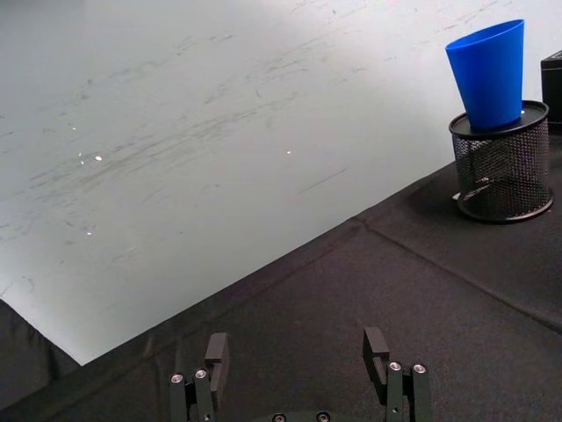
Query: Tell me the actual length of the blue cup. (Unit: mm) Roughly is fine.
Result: 93
